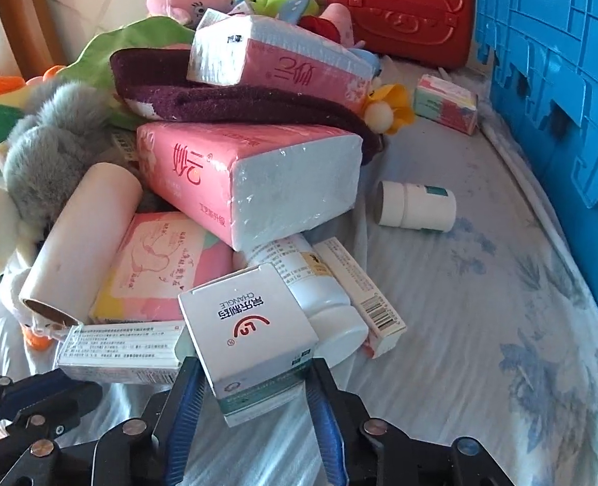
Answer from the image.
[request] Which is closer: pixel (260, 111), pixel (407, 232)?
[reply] pixel (260, 111)
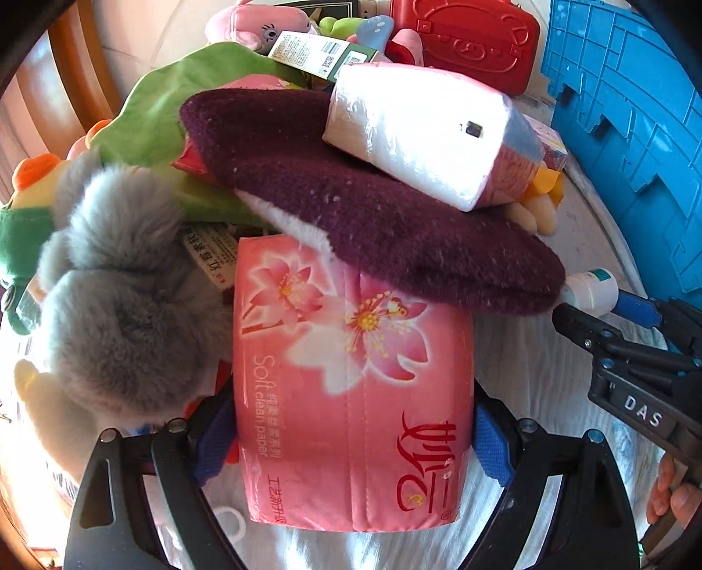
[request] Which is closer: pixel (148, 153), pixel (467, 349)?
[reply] pixel (467, 349)
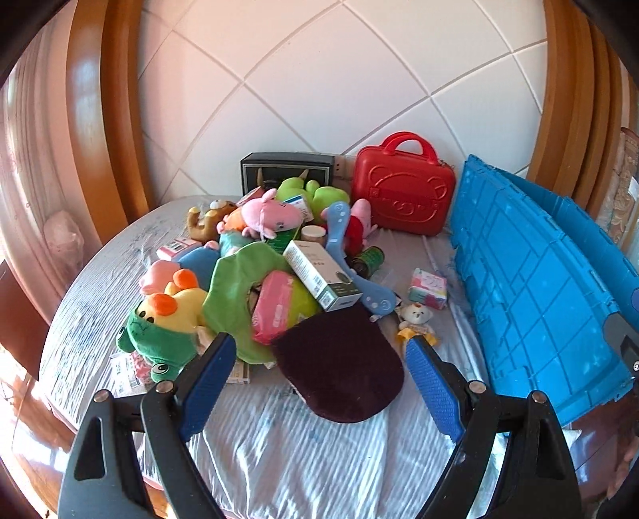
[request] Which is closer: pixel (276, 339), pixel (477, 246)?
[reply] pixel (276, 339)
